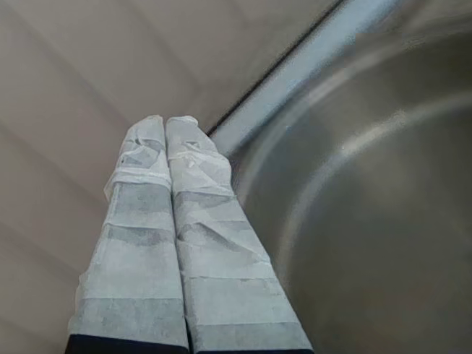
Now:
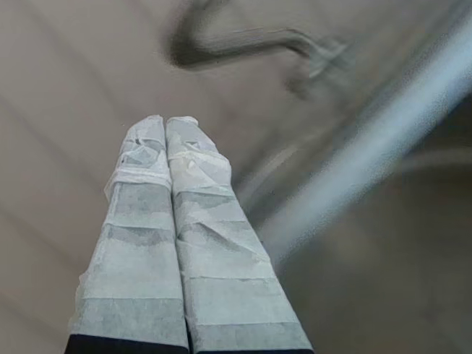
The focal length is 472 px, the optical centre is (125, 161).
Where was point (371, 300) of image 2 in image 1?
[408, 242]
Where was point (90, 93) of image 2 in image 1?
[116, 19]
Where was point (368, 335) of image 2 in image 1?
[404, 278]
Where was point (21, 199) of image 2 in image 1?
[40, 132]
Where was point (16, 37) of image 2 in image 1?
out of view
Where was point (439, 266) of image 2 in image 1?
out of view
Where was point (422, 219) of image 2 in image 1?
[469, 160]
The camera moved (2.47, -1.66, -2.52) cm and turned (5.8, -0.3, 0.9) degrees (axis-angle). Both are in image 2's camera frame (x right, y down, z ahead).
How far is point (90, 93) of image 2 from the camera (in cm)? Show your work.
Match in image 1: (116, 19)
Lens distortion: small
Without the rotation = (116, 19) rotated by (-5.8, 0.3, -0.9) degrees = (117, 70)
Disparity in x = 117 - 90 = 27 px
Pixels from centre = 117 - 125 = -8 px
Depth = (focal length · move right - pixels from centre · move ahead) / disparity = (472 · 2.47 - (-8) · (-2.52)) / 27 = (1165.84 - 20.16) / 27 = 1145.68 / 27 = 42.4 cm
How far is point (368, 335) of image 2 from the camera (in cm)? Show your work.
Match in image 1: (404, 278)
Lens distortion: small
Without the rotation = (404, 278) rotated by (-5.8, 0.3, -0.9) degrees = (418, 326)
Disparity in x = 418 - 368 = 50 px
Pixels from centre = 418 - 125 = 293 px
Depth = (focal length · move right - pixels from centre · move ahead) / disparity = (472 · 2.47 - 293 · (-2.52)) / 50 = (1165.84 - (-738.36)) / 50 = 1904.2 / 50 = 38.1 cm
